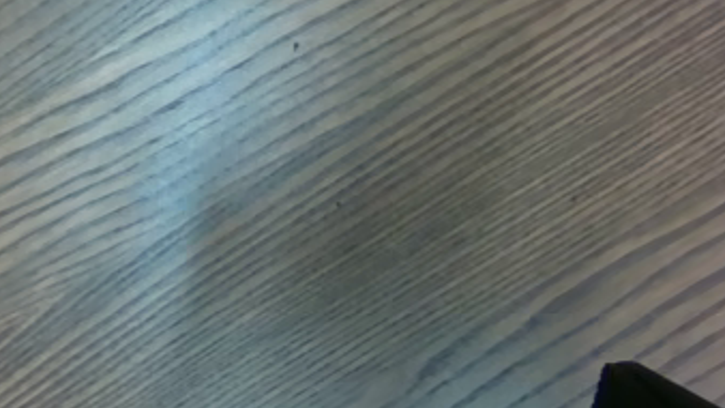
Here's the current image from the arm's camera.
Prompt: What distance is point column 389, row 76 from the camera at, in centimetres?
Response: 26.6 centimetres

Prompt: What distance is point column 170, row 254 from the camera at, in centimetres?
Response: 26.4 centimetres

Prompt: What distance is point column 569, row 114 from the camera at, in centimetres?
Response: 27.6 centimetres

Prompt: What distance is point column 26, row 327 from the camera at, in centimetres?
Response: 26.1 centimetres

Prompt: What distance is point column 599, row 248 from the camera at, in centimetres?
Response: 28.3 centimetres

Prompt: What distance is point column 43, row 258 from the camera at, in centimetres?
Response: 25.8 centimetres

